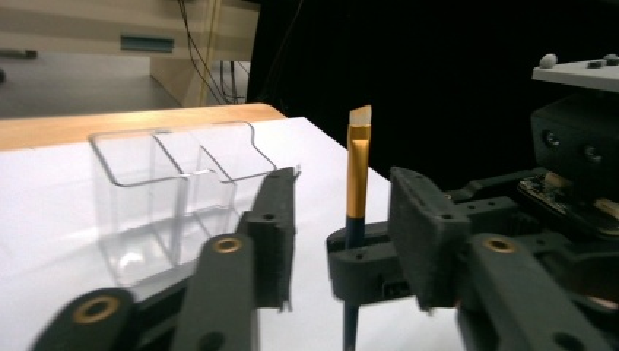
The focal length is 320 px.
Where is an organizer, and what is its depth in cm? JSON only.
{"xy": [178, 176], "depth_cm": 20.7}
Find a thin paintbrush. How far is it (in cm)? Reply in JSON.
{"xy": [358, 223], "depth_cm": 12.0}
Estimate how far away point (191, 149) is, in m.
0.28
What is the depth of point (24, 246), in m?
0.24
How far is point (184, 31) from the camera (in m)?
1.38
